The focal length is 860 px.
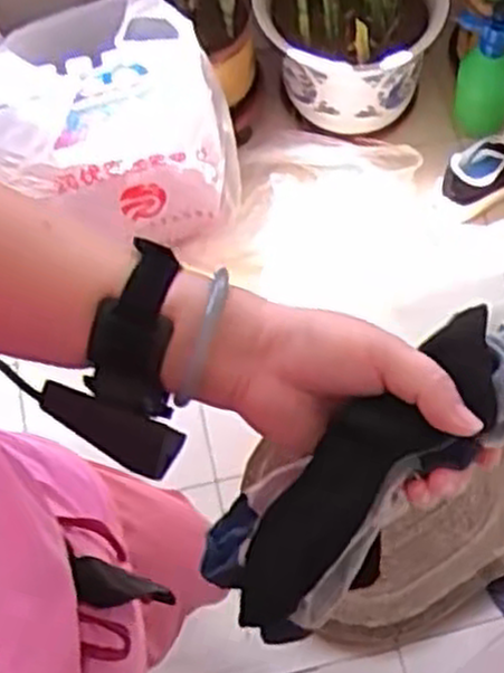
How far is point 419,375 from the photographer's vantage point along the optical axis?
391mm

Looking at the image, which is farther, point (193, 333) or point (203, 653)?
point (203, 653)

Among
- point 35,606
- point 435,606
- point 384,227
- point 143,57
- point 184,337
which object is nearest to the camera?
point 35,606

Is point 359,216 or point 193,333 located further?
point 359,216

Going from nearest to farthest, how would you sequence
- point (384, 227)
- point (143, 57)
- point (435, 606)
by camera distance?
point (435, 606) < point (143, 57) < point (384, 227)

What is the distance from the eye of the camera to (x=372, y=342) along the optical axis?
40.5 cm

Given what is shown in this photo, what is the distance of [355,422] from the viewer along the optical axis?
0.399 metres

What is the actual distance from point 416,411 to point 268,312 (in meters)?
0.088

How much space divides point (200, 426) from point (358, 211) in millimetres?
510

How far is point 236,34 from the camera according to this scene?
5.044ft

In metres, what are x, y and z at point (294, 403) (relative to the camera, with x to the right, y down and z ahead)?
(0.021, 0.033, 0.418)

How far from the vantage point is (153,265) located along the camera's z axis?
439mm

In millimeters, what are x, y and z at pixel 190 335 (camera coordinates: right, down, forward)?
(-28, 1, 426)

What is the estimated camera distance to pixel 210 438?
4.788ft

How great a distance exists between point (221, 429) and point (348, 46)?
0.667 metres

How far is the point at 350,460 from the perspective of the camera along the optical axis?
1.318 ft

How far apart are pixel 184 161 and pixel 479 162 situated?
1.659ft

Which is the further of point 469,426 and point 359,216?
point 359,216

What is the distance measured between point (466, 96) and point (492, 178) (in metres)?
0.223

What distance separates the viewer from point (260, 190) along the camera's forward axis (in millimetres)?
1583

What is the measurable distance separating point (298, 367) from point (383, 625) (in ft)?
3.091

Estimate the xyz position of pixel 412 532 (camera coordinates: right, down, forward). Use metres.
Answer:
(0.257, 0.314, 1.333)

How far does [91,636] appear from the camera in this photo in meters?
0.434
